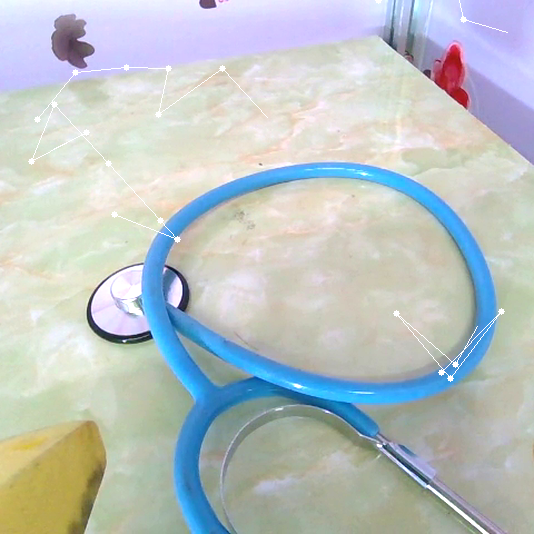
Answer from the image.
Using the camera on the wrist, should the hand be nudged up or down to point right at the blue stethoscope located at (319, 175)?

Up.

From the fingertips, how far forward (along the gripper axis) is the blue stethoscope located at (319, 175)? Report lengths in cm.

19.4 centimetres.

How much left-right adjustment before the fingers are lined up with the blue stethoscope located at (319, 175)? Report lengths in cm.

Right: 0.3 centimetres.

